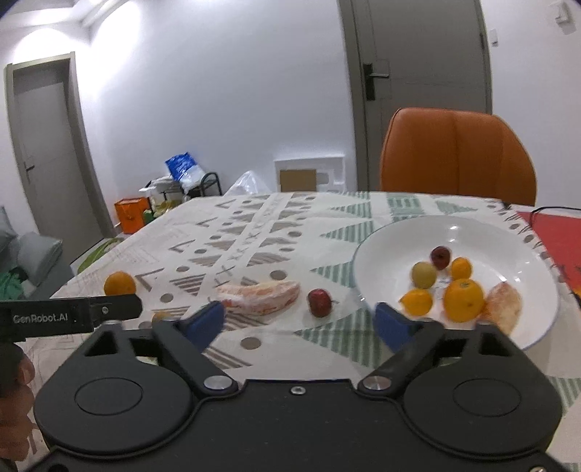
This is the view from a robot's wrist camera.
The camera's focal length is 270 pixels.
Q: Roughly how far is the spot at (303, 202) from the round white ceramic plate seen at (458, 232) in the actual scene?
[A] 12.8 cm
[B] 27.7 cm
[C] 2.8 cm
[D] 5.9 cm
A: [B] 27.7 cm
Q: In terms of distance to the camera, which is greater: the round white ceramic plate seen at (458, 232) or the spot at (96, 72)?
[A] the round white ceramic plate seen at (458, 232)
[B] the spot at (96, 72)
A: [B] the spot at (96, 72)
Q: Given the spot at (303, 202) and the spot at (182, 361), return the one farther from the camera.
[A] the spot at (182, 361)
[B] the spot at (303, 202)
A: [B] the spot at (303, 202)
Q: From the camera, how far is the spot at (301, 154)?
[A] 170.7 cm
[B] 284.1 cm
A: [A] 170.7 cm
Q: What is the depth value of the spot at (289, 37)?
[A] 426.5 cm
[B] 196.8 cm
[C] 133.7 cm
[D] 289.7 cm
A: [C] 133.7 cm
Q: Let me know the depth of the spot at (404, 432).
[A] 2.1 cm
[B] 4.0 cm
A: [B] 4.0 cm
Q: i need the depth for the spot at (138, 125)
[A] 191.3 cm
[B] 93.4 cm
[C] 391.9 cm
A: [A] 191.3 cm
Q: Distance of the spot at (182, 361) relative to the spot at (138, 125)?
[A] 108.8 cm
[B] 383.1 cm
[C] 165.5 cm
[D] 251.8 cm
A: [D] 251.8 cm
